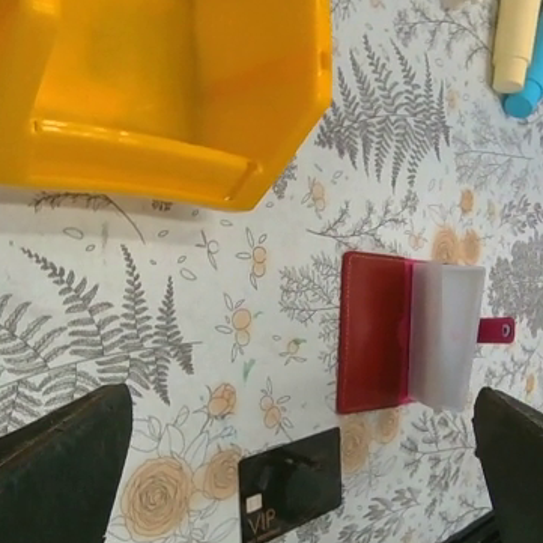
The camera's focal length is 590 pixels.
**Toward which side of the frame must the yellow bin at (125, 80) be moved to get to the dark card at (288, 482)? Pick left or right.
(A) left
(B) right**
(B) right

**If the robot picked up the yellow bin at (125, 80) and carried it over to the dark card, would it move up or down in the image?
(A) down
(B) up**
(A) down

